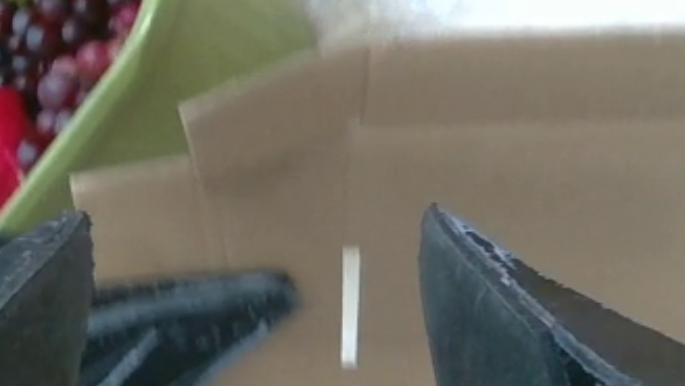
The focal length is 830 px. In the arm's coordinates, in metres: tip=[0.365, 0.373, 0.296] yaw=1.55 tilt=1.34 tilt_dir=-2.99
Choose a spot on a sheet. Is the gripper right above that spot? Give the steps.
Sheet: at (577, 180)
Where the gripper would land: (634, 372)
Gap right in the image ~ 0.040 m (measured parallel to the ground, though from here the point appears left of the landing spot)
Gap up in the image ~ 0.022 m
Image right, in the arm's axes = (cos(yaw), sin(yaw)) = (cos(1.55), sin(1.55)) = (0.021, 1.000)
Image up, in the arm's axes = (-sin(yaw), cos(yaw)) = (-1.000, 0.021)
Move = gap right * image right + gap up * image up = 0.040 * (0.021, 1.000) + 0.022 * (-1.000, 0.021) = (-0.021, 0.040) m
New position = tip + move = (0.365, 0.373) + (-0.021, 0.040) = (0.344, 0.413) m
Distance to move = sqrt((-0.021)**2 + 0.040**2) = 0.045 m
Lined up (within 0.02 m)? 0.045 >= 0.02, so no
